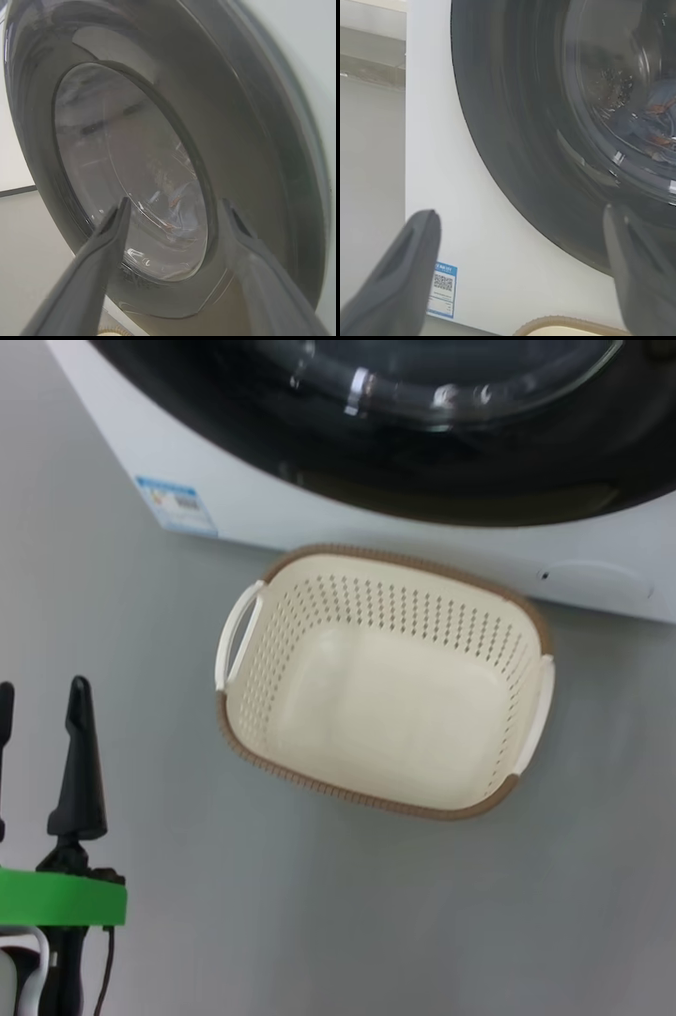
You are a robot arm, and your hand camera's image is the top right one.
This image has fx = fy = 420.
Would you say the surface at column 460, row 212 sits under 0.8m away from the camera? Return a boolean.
true
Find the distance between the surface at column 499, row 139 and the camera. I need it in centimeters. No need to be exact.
39cm, roughly.
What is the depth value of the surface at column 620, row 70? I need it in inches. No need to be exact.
It's about 15in away.
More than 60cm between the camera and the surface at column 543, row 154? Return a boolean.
false
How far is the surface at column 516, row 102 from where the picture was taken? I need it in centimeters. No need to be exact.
The depth is 38cm.
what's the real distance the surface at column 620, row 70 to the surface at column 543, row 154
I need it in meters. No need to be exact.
About 0.11m, straight-line.
